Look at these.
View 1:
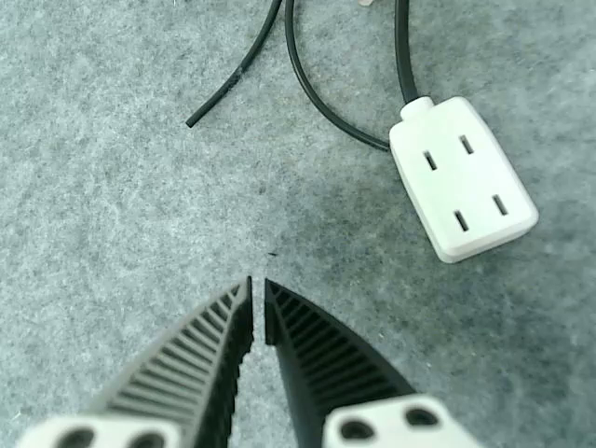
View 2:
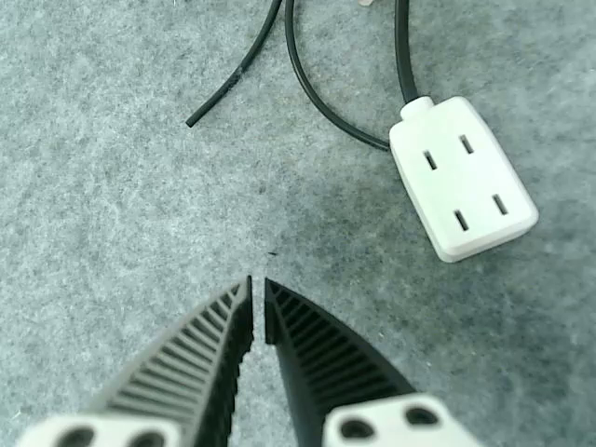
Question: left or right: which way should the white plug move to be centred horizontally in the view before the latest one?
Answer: Left.

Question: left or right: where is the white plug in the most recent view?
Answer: Right.

